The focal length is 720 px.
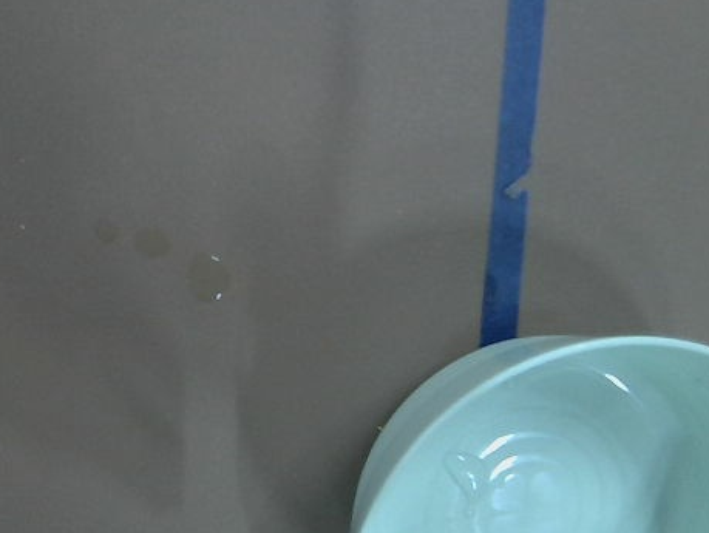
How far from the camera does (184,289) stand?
177mm

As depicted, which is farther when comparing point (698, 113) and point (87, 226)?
point (698, 113)

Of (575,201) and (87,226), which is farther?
(575,201)

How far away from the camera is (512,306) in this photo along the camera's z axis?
0.633 ft

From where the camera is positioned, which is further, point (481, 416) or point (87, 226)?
point (481, 416)

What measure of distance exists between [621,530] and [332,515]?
8.2 centimetres

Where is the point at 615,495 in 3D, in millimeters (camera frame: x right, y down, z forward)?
(72, 63, 204)

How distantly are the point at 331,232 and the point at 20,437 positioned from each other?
0.09 m

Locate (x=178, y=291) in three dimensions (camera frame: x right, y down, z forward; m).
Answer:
(-0.044, 0.006, 0.177)

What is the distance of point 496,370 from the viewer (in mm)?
150

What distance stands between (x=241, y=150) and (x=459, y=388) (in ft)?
0.25

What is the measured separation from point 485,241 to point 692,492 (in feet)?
0.29

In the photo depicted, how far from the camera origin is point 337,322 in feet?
0.61

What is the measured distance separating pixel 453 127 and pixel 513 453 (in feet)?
0.29

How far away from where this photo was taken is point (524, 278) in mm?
192

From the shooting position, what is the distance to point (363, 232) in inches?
7.19

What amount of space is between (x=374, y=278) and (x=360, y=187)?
0.02 metres

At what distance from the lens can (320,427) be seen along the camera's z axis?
189 mm

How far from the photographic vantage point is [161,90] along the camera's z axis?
0.551 ft

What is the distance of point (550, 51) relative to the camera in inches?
7.21

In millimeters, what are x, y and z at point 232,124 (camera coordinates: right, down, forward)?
(-30, -35, 172)
